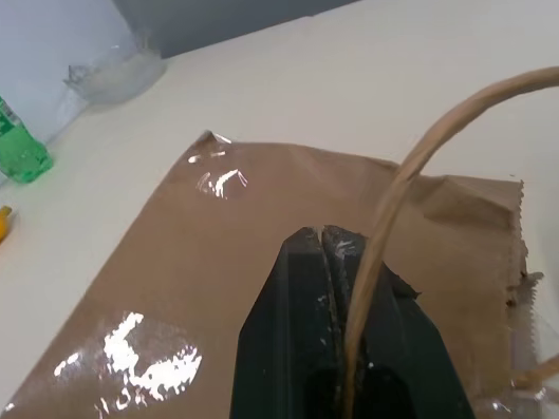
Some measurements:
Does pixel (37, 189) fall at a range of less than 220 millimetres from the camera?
No

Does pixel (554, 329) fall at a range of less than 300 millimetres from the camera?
Yes

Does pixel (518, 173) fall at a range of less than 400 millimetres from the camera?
Yes

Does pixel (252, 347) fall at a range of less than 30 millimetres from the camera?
No

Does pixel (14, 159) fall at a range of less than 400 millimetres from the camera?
No

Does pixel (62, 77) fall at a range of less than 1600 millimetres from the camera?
Yes

